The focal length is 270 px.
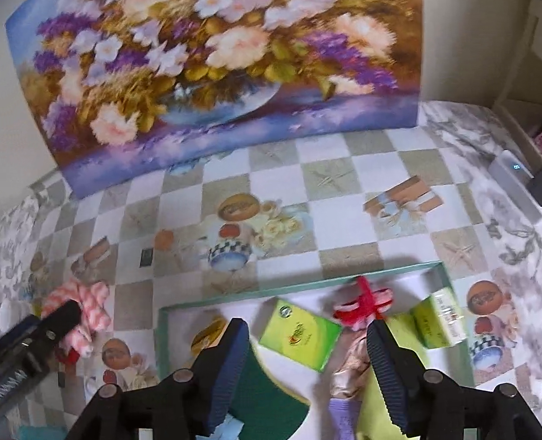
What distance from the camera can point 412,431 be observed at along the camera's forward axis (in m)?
0.049

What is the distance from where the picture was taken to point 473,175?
30.0 centimetres

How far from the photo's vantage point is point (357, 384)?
0.626ft

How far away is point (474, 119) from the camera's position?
0.357 meters

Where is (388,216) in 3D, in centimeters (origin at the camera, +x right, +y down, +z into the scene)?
(13.5, -0.7, 29.1)

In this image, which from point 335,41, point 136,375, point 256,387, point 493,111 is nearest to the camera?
point 256,387

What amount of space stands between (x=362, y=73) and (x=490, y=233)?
267 millimetres

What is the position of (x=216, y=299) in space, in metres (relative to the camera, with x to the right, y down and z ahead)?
(-0.054, 0.076, 0.250)

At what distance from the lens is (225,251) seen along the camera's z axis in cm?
30.5

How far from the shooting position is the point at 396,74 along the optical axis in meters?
0.302

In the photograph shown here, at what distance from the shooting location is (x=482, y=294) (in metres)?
0.223

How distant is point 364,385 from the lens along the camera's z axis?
18.6 centimetres

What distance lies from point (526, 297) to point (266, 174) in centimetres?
37.5

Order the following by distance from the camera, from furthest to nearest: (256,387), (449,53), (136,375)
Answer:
(449,53)
(136,375)
(256,387)

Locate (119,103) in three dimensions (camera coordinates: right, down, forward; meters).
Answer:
(-0.219, -0.171, 0.315)

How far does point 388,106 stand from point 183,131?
0.292 m

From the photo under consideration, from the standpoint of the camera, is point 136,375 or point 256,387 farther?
point 136,375

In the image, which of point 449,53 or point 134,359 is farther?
point 449,53

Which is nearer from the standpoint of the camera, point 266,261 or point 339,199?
point 266,261

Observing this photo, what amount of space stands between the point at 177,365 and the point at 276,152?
0.294 m

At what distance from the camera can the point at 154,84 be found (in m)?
0.305

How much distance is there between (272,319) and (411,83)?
355 mm

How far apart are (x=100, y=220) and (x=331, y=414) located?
1.364 ft
